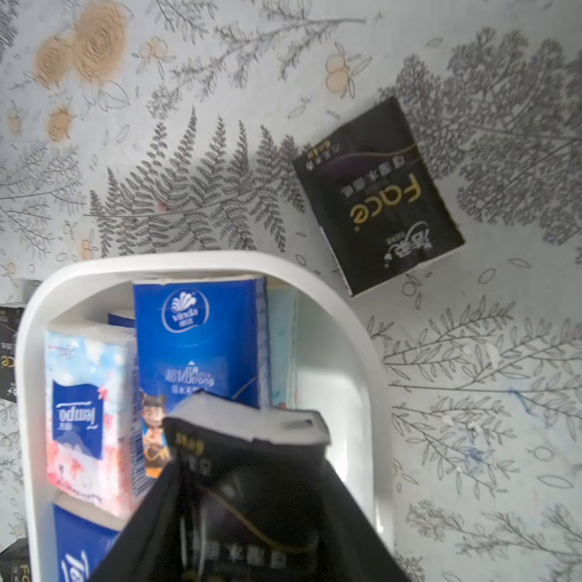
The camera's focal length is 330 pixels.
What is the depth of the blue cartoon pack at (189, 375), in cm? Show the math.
Real size ≈ 5.1 cm
Edges: (139, 379), (268, 371)
Apparent size = √((268 - 139)² + (379 - 371)²) = 129 px
Distance = focal length · real size / apparent size = 330 · 5.1 / 129 = 13.0 cm
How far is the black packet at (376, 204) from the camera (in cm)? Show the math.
Real size ≈ 6.1 cm
Edges: (340, 127), (408, 270)
Apparent size = √((408 - 340)² + (270 - 127)²) = 158 px
Distance = focal length · real size / apparent size = 330 · 6.1 / 158 = 12.7 cm
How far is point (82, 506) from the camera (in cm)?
15.5
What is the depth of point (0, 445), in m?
0.268
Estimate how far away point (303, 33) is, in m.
0.157
